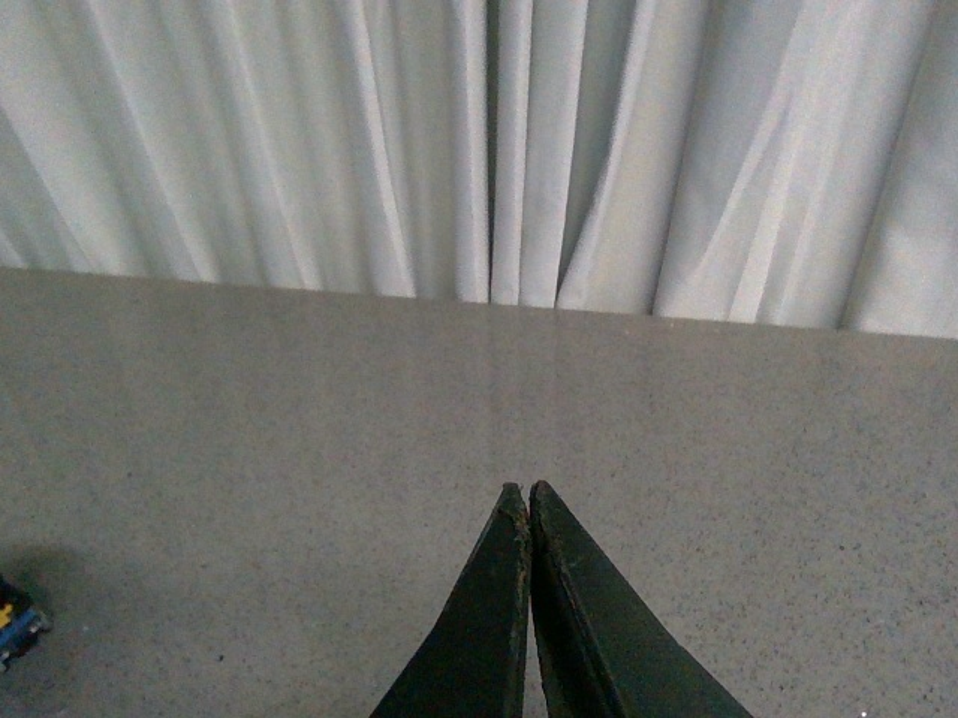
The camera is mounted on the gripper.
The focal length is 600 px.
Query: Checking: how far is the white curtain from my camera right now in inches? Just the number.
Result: 20
